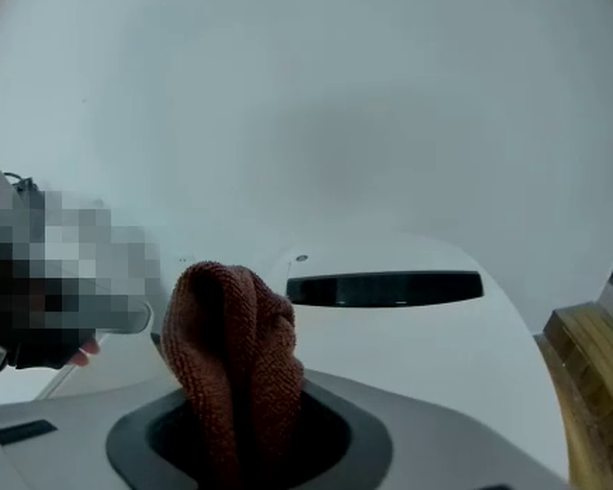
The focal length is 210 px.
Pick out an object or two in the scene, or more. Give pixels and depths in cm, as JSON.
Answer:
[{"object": "cloth", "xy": [227, 355], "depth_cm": 6.9}]

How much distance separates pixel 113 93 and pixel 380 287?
788 millimetres

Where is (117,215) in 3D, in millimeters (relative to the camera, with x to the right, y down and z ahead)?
(-617, -109, 524)

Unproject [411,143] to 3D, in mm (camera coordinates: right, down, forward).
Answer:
(224, -208, 418)

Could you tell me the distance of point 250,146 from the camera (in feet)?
1.445

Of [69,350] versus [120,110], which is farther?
[120,110]

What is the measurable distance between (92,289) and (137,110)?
0.577m

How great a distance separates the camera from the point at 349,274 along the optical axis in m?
0.313

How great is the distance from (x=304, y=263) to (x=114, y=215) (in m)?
0.669

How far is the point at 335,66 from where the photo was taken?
362 mm

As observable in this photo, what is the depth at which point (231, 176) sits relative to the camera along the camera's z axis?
1.542ft

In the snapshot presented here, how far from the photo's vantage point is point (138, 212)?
0.517 meters

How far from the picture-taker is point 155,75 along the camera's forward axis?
1.166ft

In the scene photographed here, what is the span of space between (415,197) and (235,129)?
1.392 ft

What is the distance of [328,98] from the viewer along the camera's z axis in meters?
0.392

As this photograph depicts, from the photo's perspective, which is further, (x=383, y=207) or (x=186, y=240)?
(x=186, y=240)

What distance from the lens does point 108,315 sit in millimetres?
98

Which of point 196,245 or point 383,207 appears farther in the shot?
point 196,245
